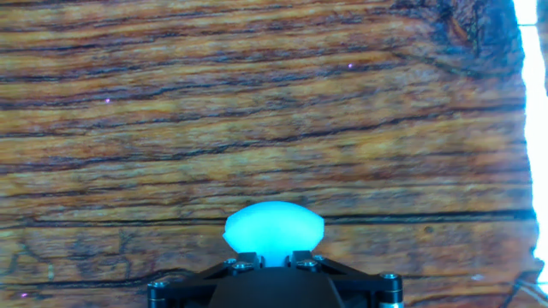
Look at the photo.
How far does the camera sit from point (x=485, y=111)? ~11.1 in
What's the camera's distance to point (x=400, y=230)? ~11.1 in
Camera-to-point (x=120, y=253) range? ~11.1 in
Checking: how far is point (x=86, y=90) from my camera right now? ~11.2 in
the depth at point (x=218, y=140)? ~11.1 in
